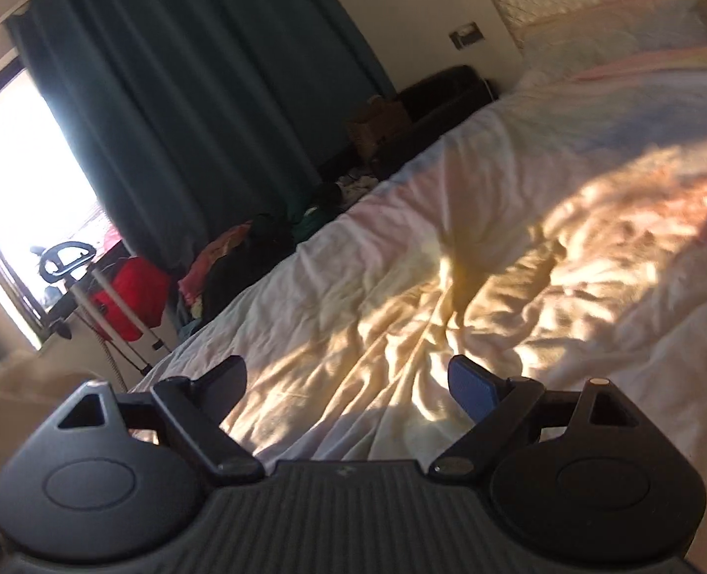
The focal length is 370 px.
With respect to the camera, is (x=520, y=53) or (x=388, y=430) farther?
(x=520, y=53)

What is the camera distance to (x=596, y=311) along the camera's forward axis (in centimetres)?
25.2

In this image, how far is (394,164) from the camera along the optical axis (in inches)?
45.42

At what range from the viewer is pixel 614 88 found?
510mm

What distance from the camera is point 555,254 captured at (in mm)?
346

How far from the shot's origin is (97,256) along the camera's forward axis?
4.923 feet

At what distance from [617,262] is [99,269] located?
1.48 meters

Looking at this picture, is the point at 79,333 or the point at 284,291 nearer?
the point at 284,291

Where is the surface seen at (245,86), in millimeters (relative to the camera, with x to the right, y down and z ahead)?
(-507, -938, 1491)

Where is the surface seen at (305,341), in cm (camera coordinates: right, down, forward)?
(-6.2, 7.0, 47.0)

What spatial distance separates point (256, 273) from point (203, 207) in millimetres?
612

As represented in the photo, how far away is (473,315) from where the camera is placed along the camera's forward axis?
1.122ft

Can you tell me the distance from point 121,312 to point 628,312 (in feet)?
4.80

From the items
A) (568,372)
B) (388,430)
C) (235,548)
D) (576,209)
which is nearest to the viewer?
(235,548)

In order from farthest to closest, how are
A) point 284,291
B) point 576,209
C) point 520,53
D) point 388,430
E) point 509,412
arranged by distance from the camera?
point 520,53, point 284,291, point 576,209, point 388,430, point 509,412

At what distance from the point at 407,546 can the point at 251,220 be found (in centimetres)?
164.4

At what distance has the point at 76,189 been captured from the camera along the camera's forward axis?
1.39 metres

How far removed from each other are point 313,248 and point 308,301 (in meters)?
0.16

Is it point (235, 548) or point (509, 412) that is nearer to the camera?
point (235, 548)

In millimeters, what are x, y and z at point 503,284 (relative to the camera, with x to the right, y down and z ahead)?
(153, -1, 356)

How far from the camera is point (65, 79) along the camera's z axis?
1.09 meters

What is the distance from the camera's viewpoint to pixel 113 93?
1.22 m

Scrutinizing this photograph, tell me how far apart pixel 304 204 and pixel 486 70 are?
946 millimetres
